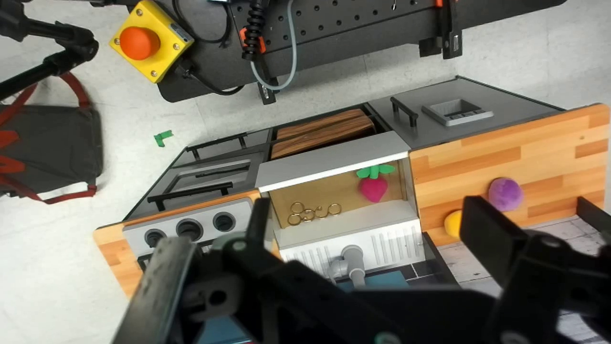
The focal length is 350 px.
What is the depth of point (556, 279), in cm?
9.3
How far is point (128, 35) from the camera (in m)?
0.57
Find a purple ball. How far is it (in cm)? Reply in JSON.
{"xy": [506, 194], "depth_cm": 72.5}
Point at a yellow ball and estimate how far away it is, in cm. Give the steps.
Pixel: (452, 219)
Edge pixels: (451, 235), (453, 211)
Apparent size = √((453 - 451)² + (235 - 211)²) = 24 px
Real size ≈ 5.3 cm
Distance from the camera = focal length · real size / apparent size = 350 · 5.3 / 24 = 77.3 cm
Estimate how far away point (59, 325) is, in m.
1.65
